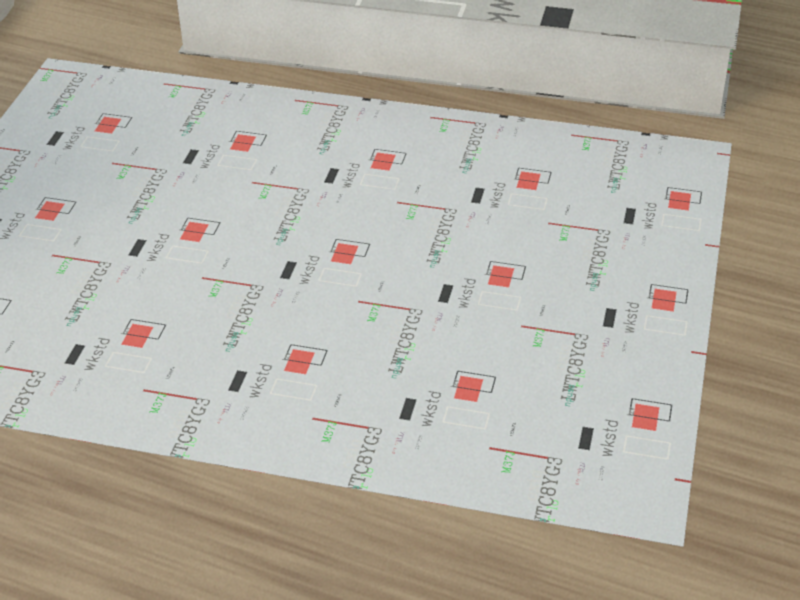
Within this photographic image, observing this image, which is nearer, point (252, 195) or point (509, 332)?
point (509, 332)

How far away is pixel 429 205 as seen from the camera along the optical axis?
555 mm

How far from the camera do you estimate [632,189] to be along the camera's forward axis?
561 mm

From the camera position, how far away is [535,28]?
0.59m

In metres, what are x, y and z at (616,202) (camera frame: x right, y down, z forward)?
(0.083, -0.037, 0.555)

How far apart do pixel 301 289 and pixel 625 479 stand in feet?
0.46

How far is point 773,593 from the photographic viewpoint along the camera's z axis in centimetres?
41.8

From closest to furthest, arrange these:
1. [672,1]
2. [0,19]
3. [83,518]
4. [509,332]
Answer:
[83,518], [509,332], [672,1], [0,19]

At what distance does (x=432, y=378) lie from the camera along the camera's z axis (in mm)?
485

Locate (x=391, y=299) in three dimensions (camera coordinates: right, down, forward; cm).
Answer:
(-0.3, 0.0, 51.5)

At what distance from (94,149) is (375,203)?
0.394 ft

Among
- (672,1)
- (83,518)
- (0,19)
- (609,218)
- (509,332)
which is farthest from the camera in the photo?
(0,19)

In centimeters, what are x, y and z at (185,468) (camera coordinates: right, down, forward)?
(-6.8, 5.3, 45.7)

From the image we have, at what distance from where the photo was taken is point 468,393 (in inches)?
18.87

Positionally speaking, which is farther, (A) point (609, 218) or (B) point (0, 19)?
(B) point (0, 19)

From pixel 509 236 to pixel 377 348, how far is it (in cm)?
7.7

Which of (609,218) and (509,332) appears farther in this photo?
(609,218)

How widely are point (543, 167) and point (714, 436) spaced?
0.15 meters

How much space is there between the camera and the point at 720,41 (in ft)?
1.89

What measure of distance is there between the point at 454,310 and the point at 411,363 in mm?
31

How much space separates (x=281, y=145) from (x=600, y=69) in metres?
0.14

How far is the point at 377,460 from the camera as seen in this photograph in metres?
0.46

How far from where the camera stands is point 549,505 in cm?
44.3
